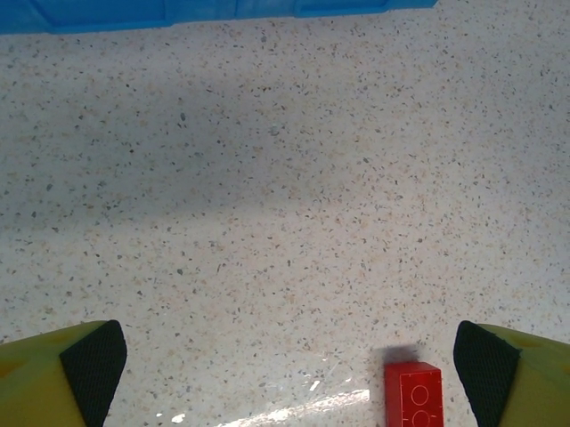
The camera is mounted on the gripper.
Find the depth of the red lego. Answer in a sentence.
It's 229 mm away.
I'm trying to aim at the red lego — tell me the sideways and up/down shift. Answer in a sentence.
Adjust 82 mm to the right and 133 mm down.
